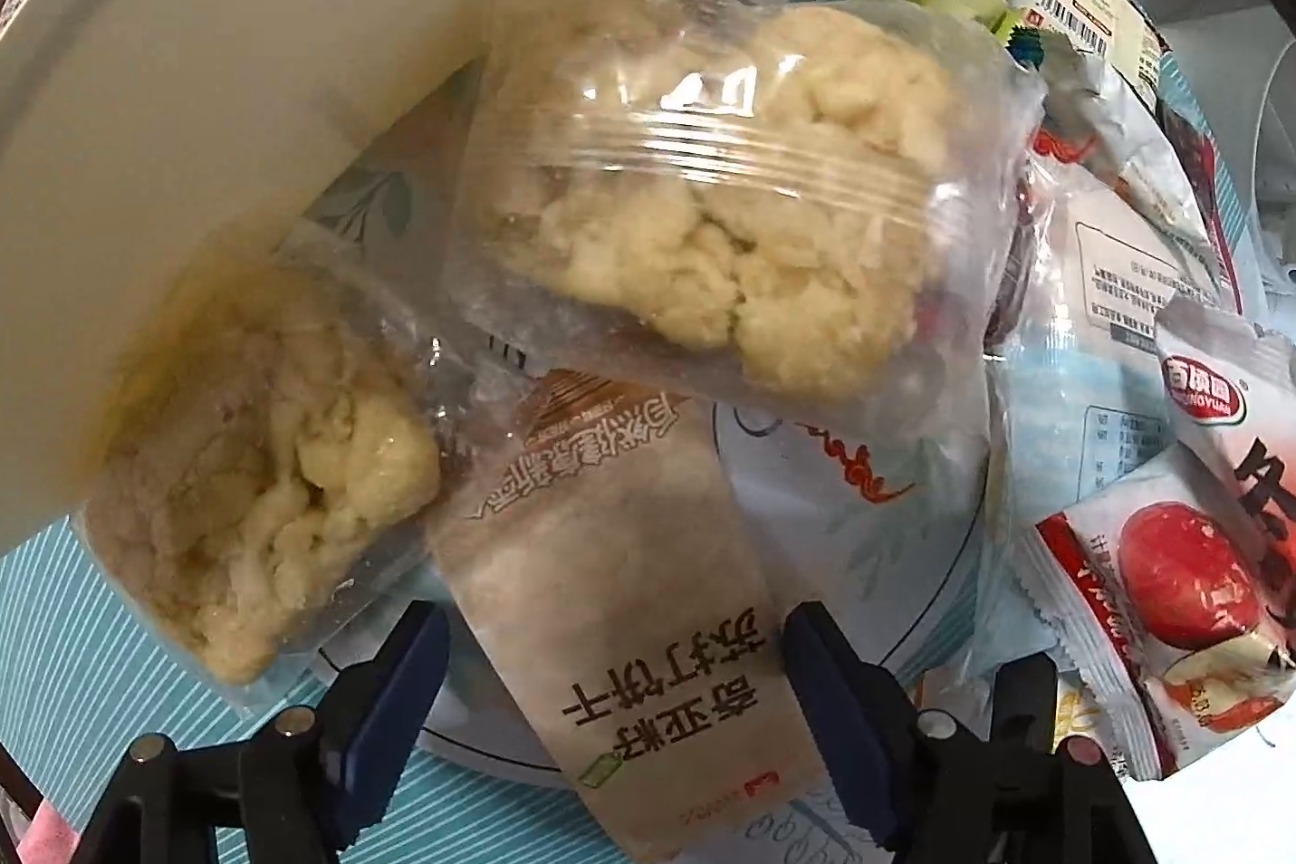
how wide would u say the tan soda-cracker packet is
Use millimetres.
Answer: Just about 49 mm.
